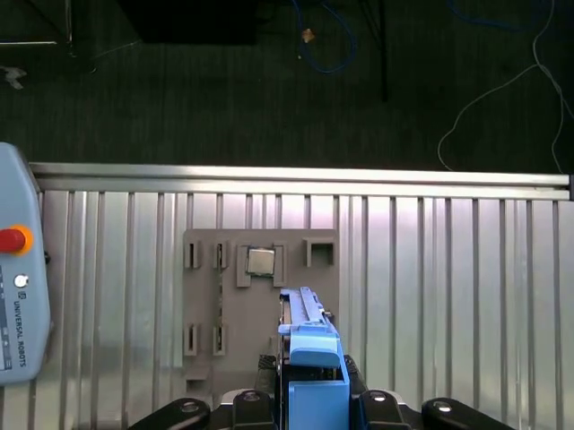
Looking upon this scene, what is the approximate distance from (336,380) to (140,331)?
413mm

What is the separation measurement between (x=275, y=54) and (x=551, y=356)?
4.079 ft

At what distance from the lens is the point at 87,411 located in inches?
18.12

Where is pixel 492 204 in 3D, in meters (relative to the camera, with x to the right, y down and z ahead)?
(0.293, -0.021, 0.501)

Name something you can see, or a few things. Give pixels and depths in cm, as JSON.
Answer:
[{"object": "grey fixture", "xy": [233, 314], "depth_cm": 46.5}, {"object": "blue carrier", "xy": [314, 353], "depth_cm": 12.3}]

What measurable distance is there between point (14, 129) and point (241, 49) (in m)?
0.879

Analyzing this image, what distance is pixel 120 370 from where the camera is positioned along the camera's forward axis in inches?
18.30

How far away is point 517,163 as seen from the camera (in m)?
1.372

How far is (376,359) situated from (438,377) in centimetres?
9.1

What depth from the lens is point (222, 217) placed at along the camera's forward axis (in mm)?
480

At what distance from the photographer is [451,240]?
0.496 m

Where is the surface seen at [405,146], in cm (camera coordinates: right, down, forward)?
(45.1, -27.7, 134.7)

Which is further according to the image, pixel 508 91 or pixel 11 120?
pixel 508 91

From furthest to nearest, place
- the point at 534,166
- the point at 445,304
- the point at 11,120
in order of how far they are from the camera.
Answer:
the point at 534,166, the point at 11,120, the point at 445,304

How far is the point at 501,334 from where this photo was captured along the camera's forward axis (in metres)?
0.493

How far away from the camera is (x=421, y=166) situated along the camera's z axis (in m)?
1.348

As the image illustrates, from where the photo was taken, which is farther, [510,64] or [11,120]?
[510,64]

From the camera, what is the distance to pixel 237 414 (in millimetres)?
100
